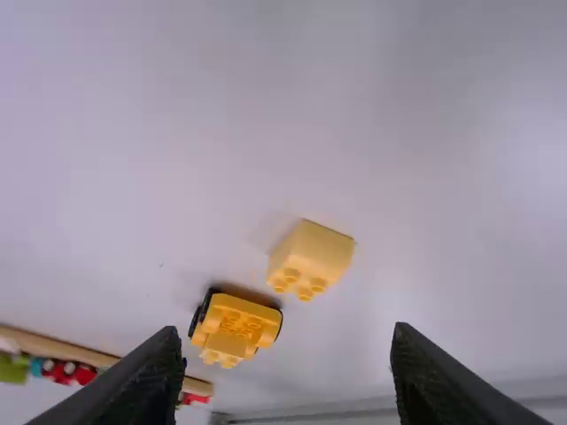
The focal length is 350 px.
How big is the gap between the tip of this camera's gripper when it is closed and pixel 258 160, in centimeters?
8.4

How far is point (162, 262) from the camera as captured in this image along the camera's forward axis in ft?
0.820

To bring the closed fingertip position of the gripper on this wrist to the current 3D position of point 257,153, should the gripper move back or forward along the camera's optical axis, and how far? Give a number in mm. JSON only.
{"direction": "forward", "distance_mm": 55}

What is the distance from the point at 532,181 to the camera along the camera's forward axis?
0.449 ft

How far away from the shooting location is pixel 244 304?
0.254 m

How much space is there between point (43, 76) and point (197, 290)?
18.8 cm

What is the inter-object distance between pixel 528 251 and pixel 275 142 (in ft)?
0.454

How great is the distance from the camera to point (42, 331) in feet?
1.619

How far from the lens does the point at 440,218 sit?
0.164 metres

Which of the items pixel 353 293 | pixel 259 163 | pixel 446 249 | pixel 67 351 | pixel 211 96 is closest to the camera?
pixel 211 96

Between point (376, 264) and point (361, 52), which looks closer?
point (361, 52)

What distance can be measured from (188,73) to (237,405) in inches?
30.93

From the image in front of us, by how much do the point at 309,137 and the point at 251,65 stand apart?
0.118 feet

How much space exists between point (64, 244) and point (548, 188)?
0.964 ft

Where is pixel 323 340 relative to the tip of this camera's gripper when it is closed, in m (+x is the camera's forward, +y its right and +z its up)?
(0.232, 0.036, -0.082)

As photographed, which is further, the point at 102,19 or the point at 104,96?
the point at 104,96

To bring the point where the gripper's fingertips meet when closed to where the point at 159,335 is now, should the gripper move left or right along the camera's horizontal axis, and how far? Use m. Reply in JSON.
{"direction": "left", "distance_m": 0.031}

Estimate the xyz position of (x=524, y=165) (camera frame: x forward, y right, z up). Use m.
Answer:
(0.132, 0.092, 0.020)

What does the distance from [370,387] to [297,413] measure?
0.844ft

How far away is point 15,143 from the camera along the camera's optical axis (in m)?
0.171

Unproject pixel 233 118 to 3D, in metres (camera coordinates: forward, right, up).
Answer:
(0.137, -0.020, 0.039)

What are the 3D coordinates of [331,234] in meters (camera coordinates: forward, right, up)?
(0.182, 0.025, -0.009)

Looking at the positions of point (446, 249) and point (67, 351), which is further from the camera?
point (67, 351)

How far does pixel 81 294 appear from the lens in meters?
0.336

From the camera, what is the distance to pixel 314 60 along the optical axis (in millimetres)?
113

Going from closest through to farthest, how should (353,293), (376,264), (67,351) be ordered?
(376,264)
(353,293)
(67,351)

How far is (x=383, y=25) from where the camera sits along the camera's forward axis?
0.101 meters
